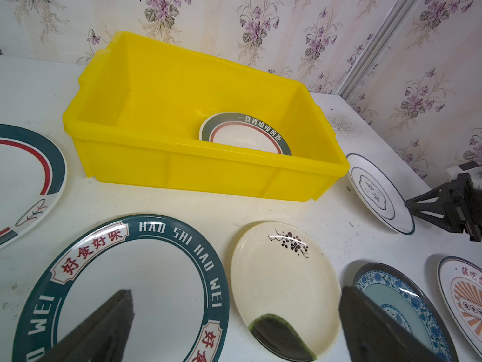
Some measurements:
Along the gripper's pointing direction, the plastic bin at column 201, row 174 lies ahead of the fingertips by twenty centimetres.
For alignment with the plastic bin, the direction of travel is left.
